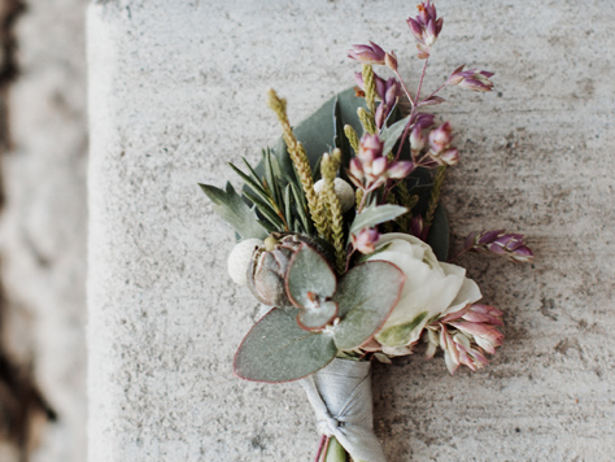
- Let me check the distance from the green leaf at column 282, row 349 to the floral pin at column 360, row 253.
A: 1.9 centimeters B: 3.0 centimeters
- B: 3.0 centimeters
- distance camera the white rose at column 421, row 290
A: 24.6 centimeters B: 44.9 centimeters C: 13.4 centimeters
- A: 24.6 centimeters
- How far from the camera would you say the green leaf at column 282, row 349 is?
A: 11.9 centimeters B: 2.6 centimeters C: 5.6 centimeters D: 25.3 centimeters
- D: 25.3 centimeters
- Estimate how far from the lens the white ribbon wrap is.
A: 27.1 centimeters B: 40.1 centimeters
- A: 27.1 centimeters
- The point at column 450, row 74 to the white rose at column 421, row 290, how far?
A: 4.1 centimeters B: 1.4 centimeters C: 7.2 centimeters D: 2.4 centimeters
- C: 7.2 centimeters
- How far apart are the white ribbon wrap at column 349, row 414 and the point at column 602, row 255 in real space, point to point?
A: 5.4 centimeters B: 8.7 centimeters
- B: 8.7 centimeters
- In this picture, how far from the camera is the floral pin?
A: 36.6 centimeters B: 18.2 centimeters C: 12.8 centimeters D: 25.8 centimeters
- D: 25.8 centimeters
